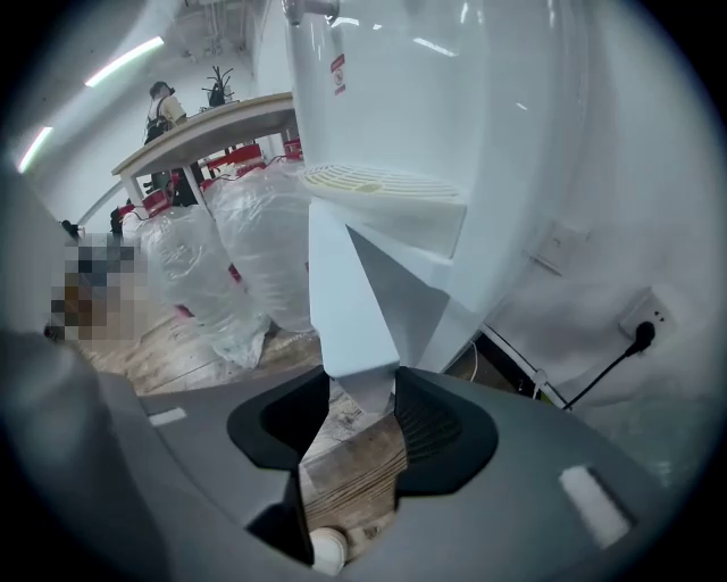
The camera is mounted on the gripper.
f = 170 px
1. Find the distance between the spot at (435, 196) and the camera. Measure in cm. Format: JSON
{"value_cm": 7.9}
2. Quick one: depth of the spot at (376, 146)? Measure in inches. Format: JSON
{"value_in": 4.9}
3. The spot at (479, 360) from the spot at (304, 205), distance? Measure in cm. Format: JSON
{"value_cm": 61.2}
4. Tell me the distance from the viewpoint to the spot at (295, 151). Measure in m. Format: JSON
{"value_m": 0.299}
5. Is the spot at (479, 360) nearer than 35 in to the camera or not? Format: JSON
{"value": true}
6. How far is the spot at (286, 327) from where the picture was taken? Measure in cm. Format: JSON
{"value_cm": 52.5}
